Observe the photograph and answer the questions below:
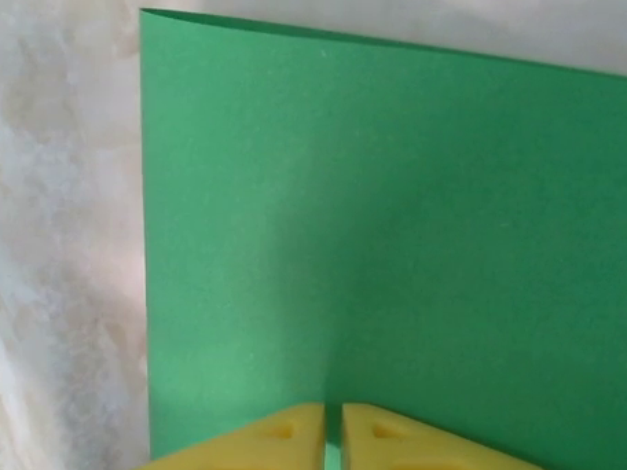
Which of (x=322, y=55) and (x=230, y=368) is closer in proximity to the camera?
(x=322, y=55)

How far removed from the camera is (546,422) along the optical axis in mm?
72

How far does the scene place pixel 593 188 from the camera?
62mm

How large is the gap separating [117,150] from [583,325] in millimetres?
106

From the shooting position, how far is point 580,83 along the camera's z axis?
0.195 feet

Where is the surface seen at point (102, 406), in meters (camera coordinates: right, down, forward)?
(-0.062, 0.051, 0.162)

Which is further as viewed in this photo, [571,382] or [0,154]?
[0,154]

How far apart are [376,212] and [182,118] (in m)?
0.047

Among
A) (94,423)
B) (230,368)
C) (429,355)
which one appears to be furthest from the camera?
(94,423)

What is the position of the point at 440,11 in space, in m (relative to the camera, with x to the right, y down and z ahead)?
(0.016, -0.029, 0.069)

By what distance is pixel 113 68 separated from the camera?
12.3 centimetres

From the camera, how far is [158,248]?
11.8 cm

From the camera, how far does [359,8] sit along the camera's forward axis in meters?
0.077

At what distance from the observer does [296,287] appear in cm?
9.5

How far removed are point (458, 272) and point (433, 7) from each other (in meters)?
0.036

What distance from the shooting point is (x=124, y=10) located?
11.6cm

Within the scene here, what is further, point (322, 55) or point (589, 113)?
point (322, 55)

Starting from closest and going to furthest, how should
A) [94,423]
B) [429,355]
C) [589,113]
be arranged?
[589,113]
[429,355]
[94,423]

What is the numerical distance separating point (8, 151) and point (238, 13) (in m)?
0.117

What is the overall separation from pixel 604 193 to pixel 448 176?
0.77 inches

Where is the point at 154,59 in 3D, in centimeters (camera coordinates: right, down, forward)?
(-3.2, -3.5, 10.8)

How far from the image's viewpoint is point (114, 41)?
0.121 m

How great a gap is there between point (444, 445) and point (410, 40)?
5.5 cm
